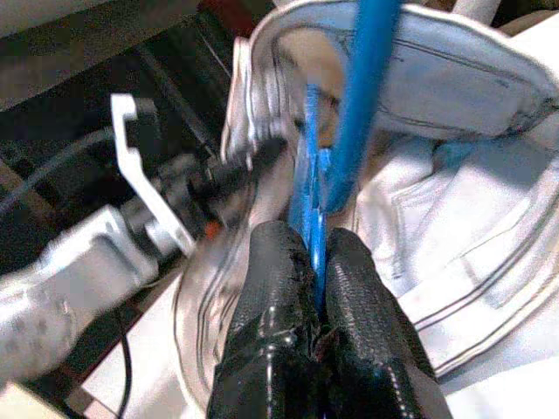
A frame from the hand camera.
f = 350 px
(1) What's the distance from my viewpoint to point (360, 195)? Use inches. No need to be exact.
Solution: The depth of point (360, 195) is 15 inches.
(2) What distance is point (458, 220) from the camera at? Use inches. No need to be exact.
Solution: The distance from the camera to point (458, 220) comes out to 12 inches.
(3) Point (503, 335) or point (407, 219), which one's closer?
Solution: Depth-wise, of point (407, 219) and point (503, 335), the nearer is point (503, 335).
(4) What's the camera's distance to point (141, 321)? Use inches. No need to be exact.
Solution: The distance from the camera to point (141, 321) is 23 inches.
(5) At what distance from the camera does point (501, 192) appear? Use inches. No need to be exact.
Solution: Measured from the camera, point (501, 192) is 11 inches away.
(6) Judging from the image, how far is point (501, 192) from point (407, 219)? Use inches. No need to be exact.
Solution: The distance from point (501, 192) to point (407, 219) is 3 inches.
(7) In three-dimensional space, how far apart are point (360, 195) and point (503, 335)? Use inches. No need to be exact.
Solution: Going straight from point (360, 195) to point (503, 335) covers 8 inches.
(8) What's the 3D distance point (458, 220) to point (273, 304)? Use inches. No need to be exact.
Solution: Measured in 3D, the distance from point (458, 220) to point (273, 304) is 11 inches.
